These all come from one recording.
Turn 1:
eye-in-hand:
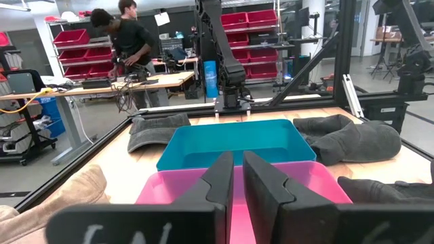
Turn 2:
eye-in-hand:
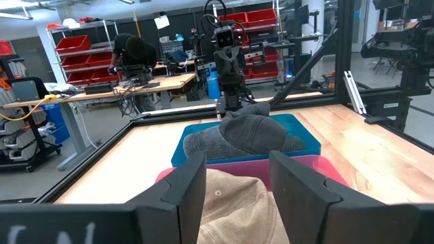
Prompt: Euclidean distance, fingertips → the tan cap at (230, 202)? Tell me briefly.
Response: Close to 202 mm.

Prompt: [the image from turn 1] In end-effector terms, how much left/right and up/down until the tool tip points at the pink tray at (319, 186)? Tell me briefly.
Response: That's 140 mm to the right and 146 mm down.

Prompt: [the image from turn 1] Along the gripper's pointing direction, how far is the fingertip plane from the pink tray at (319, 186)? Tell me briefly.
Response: 182 mm more.

